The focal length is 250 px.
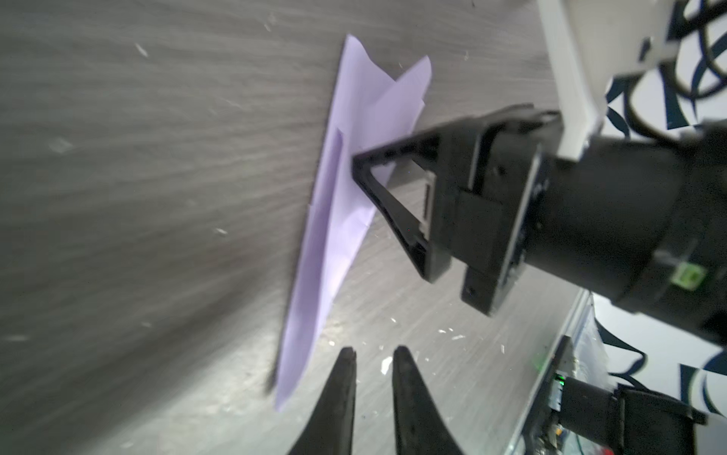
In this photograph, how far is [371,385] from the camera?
165 millimetres

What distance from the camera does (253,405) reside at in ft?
0.390

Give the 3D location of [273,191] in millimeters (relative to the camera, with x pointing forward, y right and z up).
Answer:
(128, -49, 13)

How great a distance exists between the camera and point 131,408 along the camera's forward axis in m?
0.093

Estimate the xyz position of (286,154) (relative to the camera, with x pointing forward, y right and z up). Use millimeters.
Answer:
(133, -45, 31)

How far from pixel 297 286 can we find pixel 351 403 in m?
0.070

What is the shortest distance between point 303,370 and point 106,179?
115mm

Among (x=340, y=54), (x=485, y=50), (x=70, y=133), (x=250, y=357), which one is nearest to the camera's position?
(x=70, y=133)

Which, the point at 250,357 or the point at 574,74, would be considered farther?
the point at 250,357

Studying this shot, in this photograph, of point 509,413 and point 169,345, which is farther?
point 509,413

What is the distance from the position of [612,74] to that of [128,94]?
173 millimetres

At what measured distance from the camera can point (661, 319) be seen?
85 mm

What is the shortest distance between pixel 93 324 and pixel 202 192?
0.055 metres

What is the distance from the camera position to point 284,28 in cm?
13.4

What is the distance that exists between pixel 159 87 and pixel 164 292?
7.6cm

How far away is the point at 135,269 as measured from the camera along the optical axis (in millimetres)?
94

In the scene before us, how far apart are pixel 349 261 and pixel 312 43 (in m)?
0.119

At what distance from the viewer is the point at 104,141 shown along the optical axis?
0.090 metres

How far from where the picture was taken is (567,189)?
0.291ft

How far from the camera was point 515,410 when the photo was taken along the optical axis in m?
0.303

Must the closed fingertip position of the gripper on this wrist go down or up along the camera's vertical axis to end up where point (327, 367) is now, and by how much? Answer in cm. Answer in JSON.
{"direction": "down", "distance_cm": 2.9}

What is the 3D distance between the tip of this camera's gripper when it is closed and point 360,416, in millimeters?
91

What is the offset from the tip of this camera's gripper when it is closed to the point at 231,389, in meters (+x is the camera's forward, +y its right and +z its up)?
(0.019, -0.062, -0.021)

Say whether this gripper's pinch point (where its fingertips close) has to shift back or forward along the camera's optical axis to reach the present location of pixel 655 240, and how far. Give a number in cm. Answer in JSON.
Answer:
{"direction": "back", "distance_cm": 1.8}

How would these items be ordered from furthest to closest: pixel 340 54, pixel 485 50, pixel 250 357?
pixel 485 50, pixel 340 54, pixel 250 357

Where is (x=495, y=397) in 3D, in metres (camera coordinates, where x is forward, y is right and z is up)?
(0.271, 0.131, -0.179)

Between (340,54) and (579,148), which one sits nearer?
(579,148)
